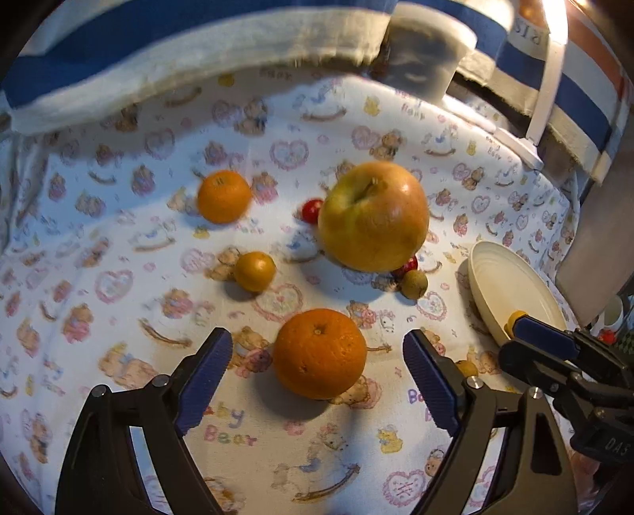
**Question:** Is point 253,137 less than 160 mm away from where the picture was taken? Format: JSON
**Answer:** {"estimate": false}

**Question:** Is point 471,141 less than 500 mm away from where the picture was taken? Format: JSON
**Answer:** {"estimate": true}

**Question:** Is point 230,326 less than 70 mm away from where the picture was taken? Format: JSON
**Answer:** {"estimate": false}

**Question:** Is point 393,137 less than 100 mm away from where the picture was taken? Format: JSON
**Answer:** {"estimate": false}

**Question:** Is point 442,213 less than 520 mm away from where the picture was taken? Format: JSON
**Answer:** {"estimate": true}

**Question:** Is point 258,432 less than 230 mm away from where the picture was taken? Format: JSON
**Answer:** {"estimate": true}

